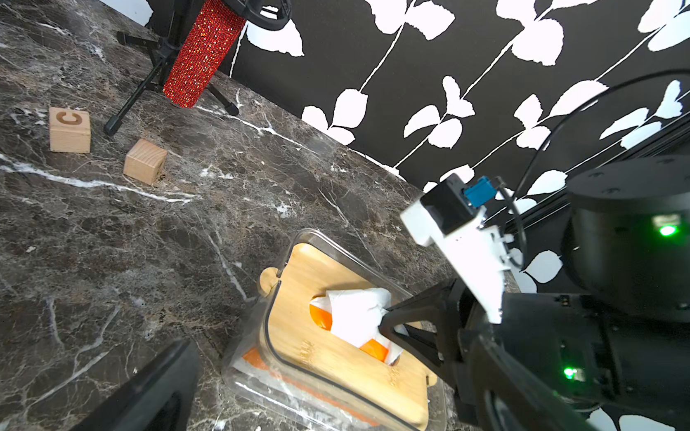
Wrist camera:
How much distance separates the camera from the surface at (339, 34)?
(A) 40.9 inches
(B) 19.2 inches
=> B
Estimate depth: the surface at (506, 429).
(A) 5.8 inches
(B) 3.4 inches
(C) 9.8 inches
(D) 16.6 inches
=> B
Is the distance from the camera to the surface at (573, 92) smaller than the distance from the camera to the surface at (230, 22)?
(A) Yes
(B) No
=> B
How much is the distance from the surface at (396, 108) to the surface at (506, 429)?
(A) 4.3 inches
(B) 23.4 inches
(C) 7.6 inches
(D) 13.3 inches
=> B
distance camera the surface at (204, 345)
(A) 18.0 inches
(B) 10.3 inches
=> B
